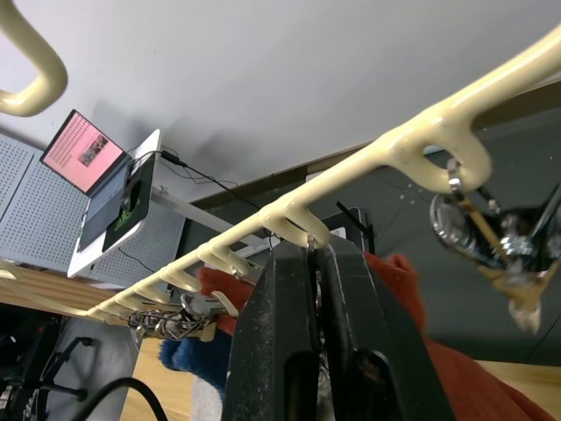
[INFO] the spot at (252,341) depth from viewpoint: 63 mm
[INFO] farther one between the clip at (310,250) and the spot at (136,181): The spot at (136,181)
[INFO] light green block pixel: Can't see any light green block
